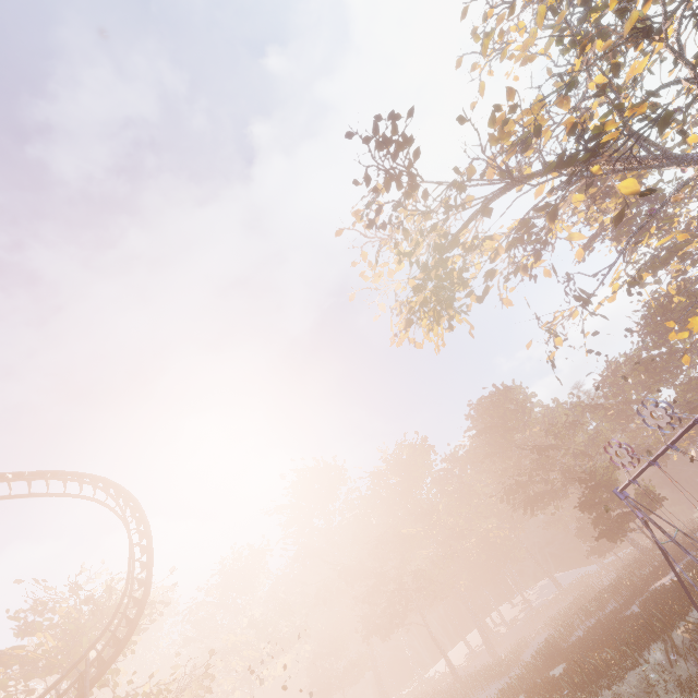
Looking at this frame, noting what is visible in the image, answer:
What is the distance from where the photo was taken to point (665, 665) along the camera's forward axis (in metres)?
15.4

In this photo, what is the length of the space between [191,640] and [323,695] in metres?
21.0

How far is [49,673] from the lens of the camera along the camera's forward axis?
20375mm

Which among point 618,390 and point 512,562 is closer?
point 618,390

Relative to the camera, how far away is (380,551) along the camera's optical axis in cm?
5634

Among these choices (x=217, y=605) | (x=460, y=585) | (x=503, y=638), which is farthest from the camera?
(x=460, y=585)

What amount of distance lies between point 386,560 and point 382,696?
20.6m

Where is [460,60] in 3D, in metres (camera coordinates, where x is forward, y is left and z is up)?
(19.61, -6.28, 16.21)

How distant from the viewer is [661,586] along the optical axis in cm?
2533

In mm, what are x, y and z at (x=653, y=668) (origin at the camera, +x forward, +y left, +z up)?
(15211, -13286, -13904)

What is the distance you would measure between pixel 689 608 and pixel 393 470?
51508 millimetres

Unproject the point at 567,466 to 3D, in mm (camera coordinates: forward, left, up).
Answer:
(44531, -27902, -14960)

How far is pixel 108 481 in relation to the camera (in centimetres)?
2228

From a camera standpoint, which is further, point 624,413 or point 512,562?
point 512,562

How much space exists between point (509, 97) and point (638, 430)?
5000 centimetres

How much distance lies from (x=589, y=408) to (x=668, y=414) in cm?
4486

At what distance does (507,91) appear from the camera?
17812mm

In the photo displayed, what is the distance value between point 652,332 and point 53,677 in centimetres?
11767

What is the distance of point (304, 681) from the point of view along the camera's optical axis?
73188 mm

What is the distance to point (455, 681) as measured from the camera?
4672 centimetres

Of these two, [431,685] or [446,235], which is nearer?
[446,235]

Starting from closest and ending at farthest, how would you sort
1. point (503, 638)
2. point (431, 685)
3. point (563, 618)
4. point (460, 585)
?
point (563, 618), point (431, 685), point (503, 638), point (460, 585)

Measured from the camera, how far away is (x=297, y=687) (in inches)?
2554
